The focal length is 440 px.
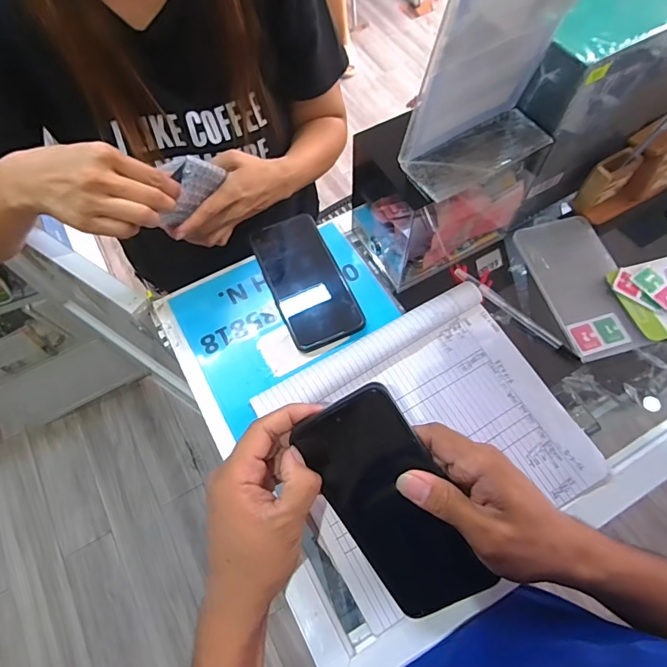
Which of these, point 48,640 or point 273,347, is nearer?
point 273,347

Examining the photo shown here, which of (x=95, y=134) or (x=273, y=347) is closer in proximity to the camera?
(x=273, y=347)

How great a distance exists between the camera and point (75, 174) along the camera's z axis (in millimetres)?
348

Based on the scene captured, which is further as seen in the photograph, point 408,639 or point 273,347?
point 273,347

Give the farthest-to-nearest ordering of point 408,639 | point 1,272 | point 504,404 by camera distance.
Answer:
1. point 1,272
2. point 504,404
3. point 408,639

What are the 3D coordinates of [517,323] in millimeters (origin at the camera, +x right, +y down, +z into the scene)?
(196, -11, 466)

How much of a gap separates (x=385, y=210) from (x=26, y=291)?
1.022 meters

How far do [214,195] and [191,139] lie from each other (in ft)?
0.415

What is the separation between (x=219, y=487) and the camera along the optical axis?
28.8cm

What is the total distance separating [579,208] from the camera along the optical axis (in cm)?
50.8

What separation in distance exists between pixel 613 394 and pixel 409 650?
0.502 meters

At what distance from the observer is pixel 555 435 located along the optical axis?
0.401 metres

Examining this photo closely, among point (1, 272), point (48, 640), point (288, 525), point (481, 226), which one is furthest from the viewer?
point (48, 640)

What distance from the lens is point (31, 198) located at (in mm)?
370

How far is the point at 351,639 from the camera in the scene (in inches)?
13.58

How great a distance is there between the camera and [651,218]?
2.211ft

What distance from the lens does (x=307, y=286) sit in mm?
477

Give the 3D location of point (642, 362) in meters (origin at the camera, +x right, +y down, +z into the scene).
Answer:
(0.459, 0.043, 0.652)

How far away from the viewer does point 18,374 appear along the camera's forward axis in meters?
1.278

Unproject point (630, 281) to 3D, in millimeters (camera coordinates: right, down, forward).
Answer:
(317, -55, 468)

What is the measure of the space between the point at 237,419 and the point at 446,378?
0.206 m

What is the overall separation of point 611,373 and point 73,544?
1.498m

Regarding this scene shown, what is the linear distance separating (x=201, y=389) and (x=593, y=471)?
369 millimetres
